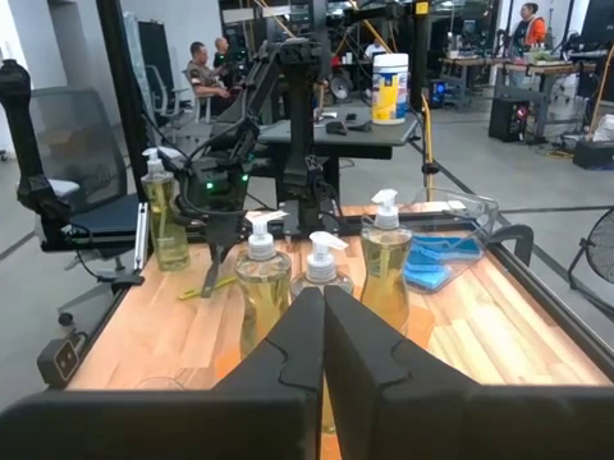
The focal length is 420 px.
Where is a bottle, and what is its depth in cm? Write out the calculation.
Position in the image: (169, 240)
Endpoints: (154, 149), (174, 270)
Size in the image = √((174 − 154)² + (270 − 149)²) = 123 px
Physical size ≈ 24.8 cm
Distance from the camera = focal length × physical size / size in the image = 420 × 24.8 / 123 = 84.7 cm
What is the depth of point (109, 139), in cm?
216.2
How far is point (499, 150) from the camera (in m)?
4.595
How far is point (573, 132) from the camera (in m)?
4.440
